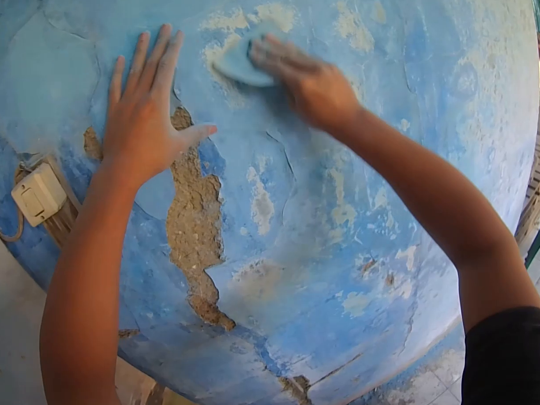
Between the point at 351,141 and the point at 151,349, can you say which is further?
the point at 151,349

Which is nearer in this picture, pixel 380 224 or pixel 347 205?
pixel 347 205

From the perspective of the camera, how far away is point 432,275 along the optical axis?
2.396 feet

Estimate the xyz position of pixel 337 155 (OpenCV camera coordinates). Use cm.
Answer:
(10.8, -7.5, 42.4)

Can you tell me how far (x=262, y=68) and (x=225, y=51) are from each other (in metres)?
0.052

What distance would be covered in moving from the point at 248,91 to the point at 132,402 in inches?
25.41

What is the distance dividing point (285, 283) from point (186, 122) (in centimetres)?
34.7

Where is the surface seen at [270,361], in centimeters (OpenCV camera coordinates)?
(0.0, 41.8, 62.3)

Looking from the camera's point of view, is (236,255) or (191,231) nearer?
(191,231)

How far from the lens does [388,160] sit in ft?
0.967

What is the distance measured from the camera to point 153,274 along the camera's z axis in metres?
0.401

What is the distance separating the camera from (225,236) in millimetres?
415

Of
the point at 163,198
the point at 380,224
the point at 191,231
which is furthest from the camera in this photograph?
the point at 380,224

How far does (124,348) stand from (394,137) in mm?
613

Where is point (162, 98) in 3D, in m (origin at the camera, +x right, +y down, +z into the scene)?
(-0.117, -0.111, 0.262)

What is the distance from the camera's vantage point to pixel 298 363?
682mm

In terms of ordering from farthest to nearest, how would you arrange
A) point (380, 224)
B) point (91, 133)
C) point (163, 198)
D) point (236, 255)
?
point (380, 224) → point (236, 255) → point (163, 198) → point (91, 133)

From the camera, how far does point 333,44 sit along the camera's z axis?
0.338 m

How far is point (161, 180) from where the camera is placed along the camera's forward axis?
0.345 meters

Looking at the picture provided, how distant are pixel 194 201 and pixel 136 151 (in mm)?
145

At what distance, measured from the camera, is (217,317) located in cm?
48.6

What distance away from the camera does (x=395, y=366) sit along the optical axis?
1.070m

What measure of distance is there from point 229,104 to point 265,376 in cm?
70.3
